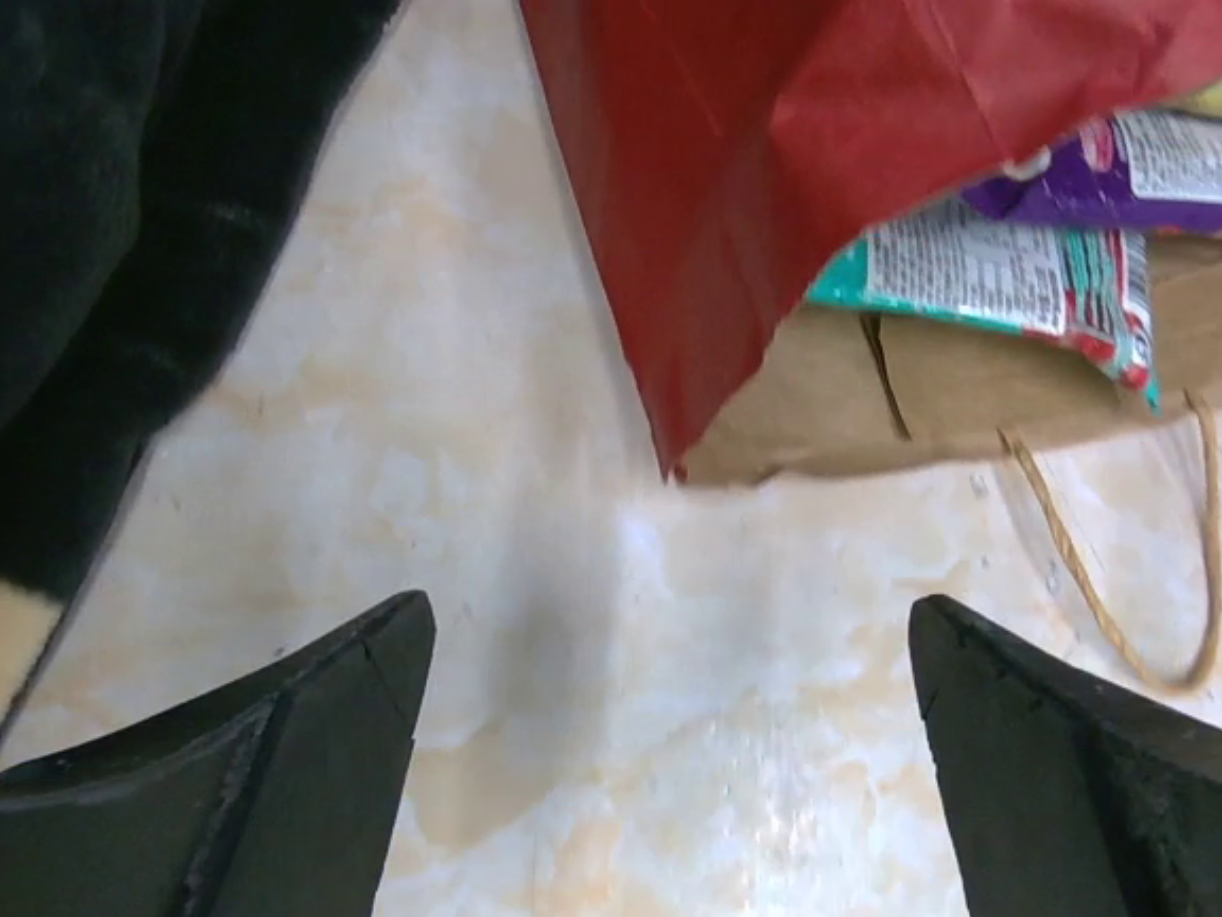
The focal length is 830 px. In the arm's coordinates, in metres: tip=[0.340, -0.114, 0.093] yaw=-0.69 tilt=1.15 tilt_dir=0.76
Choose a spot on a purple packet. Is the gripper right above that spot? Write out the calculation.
Purple packet: pixel (1157, 170)
Spot straight below the gripper: (601, 657)
Gap right in the image ≈ 0.150 m
Gap up in the image ≈ 0.136 m
Image right, in the arm's axes = (cos(yaw), sin(yaw)) = (cos(-0.69), sin(-0.69)) = (0.771, -0.637)
Image up, in the arm's axes = (-sin(yaw), cos(yaw)) = (0.637, 0.771)
Move = gap right · image right + gap up · image up = 0.150 · (0.771, -0.637) + 0.136 · (0.637, 0.771) = (0.202, 0.009) m
New position = tip + move = (0.340, -0.114) + (0.202, 0.009) = (0.542, -0.105) m
Length of the move = √(0.202² + 0.009²) = 0.202 m
Lined up (within 0.02 m)? 0.202 ≥ 0.02, so no
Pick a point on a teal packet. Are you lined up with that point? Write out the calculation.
Teal packet: pixel (1068, 287)
Spot straight below the gripper: (601, 657)
Gap right in the image ≈ 0.131 m
Gap up in the image ≈ 0.105 m
Image right, in the arm's axes = (cos(yaw), sin(yaw)) = (cos(-0.69), sin(-0.69)) = (0.771, -0.637)
Image up, in the arm's axes = (-sin(yaw), cos(yaw)) = (0.637, 0.771)
Move = gap right · image right + gap up · image up = 0.131 · (0.771, -0.637) + 0.105 · (0.637, 0.771) = (0.168, -0.002) m
New position = tip + move = (0.340, -0.114) + (0.168, -0.002) = (0.508, -0.116) m
Length of the move = √(0.168² + (-0.002)²) = 0.168 m
Lined up (within 0.02 m)? 0.168 ≥ 0.02, so no
